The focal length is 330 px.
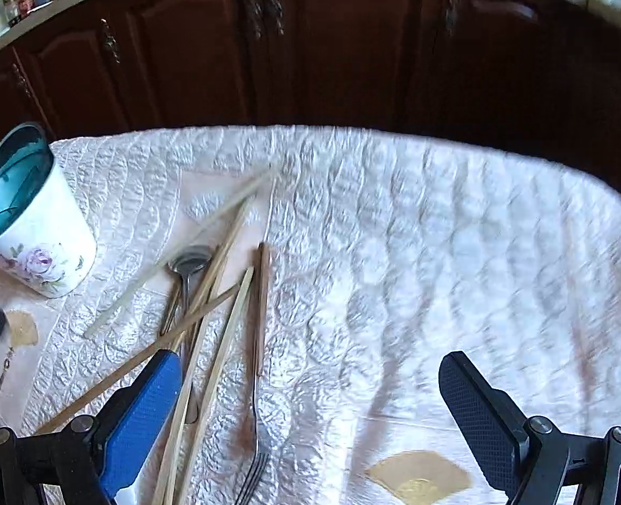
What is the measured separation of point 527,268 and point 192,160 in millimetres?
332

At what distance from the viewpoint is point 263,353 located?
0.228m

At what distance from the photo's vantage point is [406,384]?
210 millimetres

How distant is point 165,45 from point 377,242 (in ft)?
2.524

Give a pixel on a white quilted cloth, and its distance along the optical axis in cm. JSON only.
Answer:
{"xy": [435, 258], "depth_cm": 26.6}

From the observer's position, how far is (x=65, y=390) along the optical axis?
206mm

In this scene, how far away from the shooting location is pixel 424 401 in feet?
0.658

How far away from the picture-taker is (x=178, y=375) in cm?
11.0

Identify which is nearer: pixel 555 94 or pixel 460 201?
pixel 460 201

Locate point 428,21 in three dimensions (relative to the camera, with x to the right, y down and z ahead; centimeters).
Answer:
(27.1, -53.2, 58.5)

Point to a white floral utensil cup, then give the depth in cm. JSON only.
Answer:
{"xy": [33, 232], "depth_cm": 20.1}

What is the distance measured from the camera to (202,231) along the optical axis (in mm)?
298

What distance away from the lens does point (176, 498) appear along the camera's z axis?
16.2cm

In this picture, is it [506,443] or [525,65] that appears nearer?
[506,443]

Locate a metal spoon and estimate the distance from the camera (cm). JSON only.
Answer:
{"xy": [189, 269], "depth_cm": 27.2}

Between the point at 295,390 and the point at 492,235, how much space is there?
0.210m

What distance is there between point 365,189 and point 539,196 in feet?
0.570

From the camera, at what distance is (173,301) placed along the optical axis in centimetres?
25.4

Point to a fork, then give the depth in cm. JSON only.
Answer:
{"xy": [259, 453], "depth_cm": 18.6}

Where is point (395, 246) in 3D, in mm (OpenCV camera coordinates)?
(73, -5, 275)

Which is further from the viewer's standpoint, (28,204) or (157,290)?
(157,290)
